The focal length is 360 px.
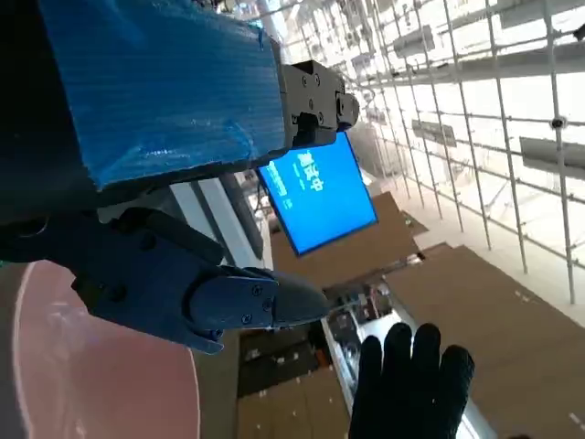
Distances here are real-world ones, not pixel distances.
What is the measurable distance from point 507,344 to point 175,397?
2724 mm

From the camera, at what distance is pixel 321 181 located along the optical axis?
1276 millimetres

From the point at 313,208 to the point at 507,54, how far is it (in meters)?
2.470

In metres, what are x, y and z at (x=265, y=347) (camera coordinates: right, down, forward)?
(-0.232, 1.127, 3.223)

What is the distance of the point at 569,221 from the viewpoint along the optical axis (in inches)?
110.65

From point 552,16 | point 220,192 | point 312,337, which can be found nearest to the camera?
point 220,192

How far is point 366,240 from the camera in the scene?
338.3cm

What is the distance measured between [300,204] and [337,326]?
2.363 m

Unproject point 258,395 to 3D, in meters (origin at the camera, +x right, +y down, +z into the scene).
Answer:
(-0.255, 1.336, 2.745)

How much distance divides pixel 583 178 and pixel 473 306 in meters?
1.192

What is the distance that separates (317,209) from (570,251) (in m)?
2.682

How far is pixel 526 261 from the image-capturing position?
3.335 metres

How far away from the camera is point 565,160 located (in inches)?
102.17

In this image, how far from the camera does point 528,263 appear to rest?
3306 millimetres

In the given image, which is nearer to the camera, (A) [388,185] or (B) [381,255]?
(B) [381,255]

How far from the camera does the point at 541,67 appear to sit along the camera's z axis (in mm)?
2468

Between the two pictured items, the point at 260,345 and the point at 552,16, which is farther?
the point at 260,345

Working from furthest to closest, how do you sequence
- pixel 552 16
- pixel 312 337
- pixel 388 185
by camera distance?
1. pixel 388 185
2. pixel 312 337
3. pixel 552 16

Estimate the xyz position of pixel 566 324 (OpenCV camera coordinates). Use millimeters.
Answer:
(1896, 706, 2447)

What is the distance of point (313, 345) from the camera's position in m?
3.118

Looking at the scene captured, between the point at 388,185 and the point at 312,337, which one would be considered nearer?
the point at 312,337

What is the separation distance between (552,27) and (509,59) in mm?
425

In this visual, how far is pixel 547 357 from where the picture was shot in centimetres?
226.4
